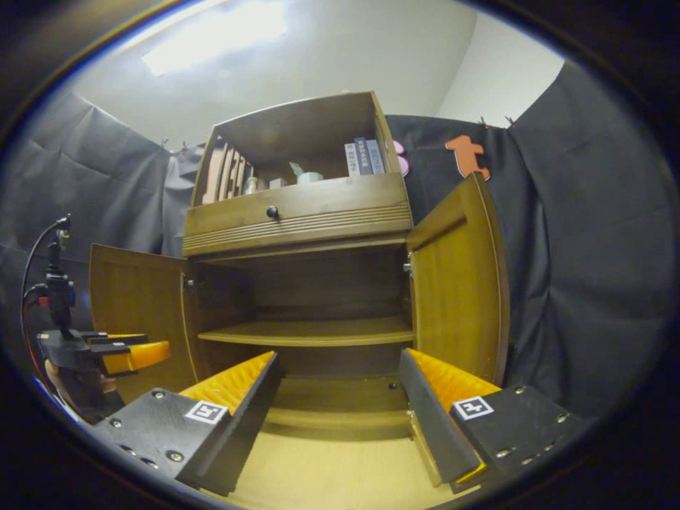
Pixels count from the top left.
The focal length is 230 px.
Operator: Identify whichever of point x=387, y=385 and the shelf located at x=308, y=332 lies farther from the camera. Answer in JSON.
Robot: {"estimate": "point x=387, y=385"}
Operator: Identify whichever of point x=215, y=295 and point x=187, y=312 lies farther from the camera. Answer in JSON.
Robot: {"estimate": "point x=215, y=295"}
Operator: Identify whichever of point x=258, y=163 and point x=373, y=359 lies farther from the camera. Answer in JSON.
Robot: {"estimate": "point x=258, y=163"}
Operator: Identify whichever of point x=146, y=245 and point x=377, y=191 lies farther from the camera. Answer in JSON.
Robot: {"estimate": "point x=146, y=245"}
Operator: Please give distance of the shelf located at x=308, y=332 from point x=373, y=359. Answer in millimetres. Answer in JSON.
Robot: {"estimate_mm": 342}
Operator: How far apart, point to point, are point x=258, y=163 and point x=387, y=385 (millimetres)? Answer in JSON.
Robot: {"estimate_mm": 1162}
